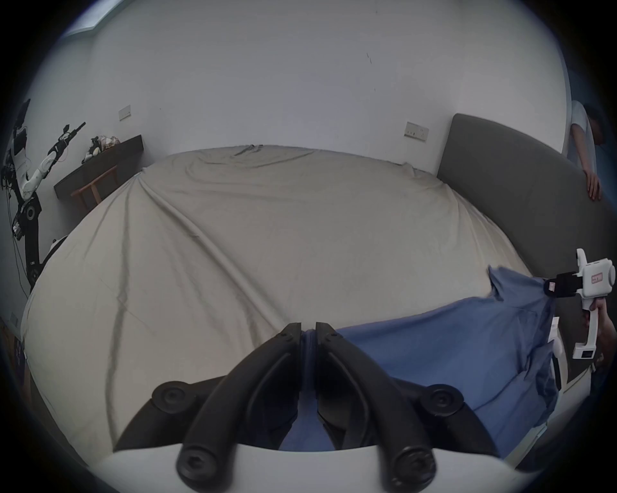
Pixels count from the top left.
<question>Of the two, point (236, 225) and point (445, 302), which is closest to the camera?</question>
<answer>Comparing how far point (236, 225) and point (445, 302) are from the camera, the nearer is point (445, 302).</answer>
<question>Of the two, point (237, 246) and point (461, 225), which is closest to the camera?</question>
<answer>Comparing how far point (237, 246) and point (461, 225) are from the camera, the nearer is point (237, 246).</answer>
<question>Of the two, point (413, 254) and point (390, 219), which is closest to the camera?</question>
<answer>Comparing how far point (413, 254) and point (390, 219) are from the camera, the nearer is point (413, 254).</answer>
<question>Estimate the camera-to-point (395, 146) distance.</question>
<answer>Point (395, 146) has a depth from the camera of 1.01 meters.</answer>
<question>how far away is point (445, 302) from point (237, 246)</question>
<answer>The Euclidean distance from point (237, 246) to point (445, 302) measures 0.43 meters.</answer>
